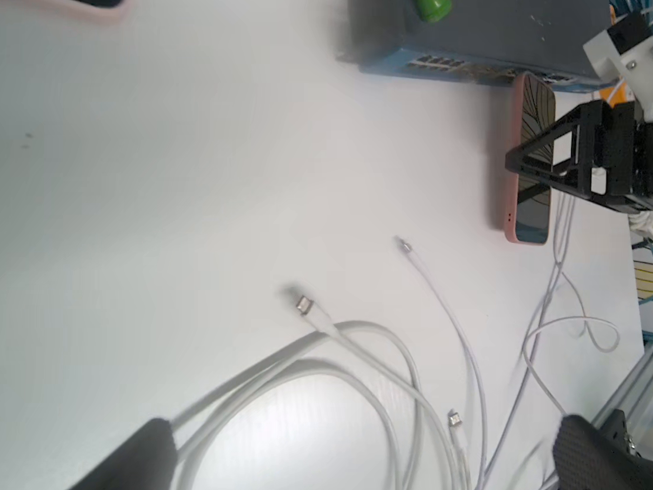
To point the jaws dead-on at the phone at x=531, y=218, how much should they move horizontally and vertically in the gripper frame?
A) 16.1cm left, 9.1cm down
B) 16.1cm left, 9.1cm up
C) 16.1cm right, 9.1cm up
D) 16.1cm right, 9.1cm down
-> D) 16.1cm right, 9.1cm down
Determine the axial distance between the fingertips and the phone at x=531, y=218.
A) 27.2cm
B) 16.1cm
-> A) 27.2cm
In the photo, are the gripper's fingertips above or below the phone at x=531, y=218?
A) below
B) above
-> A) below
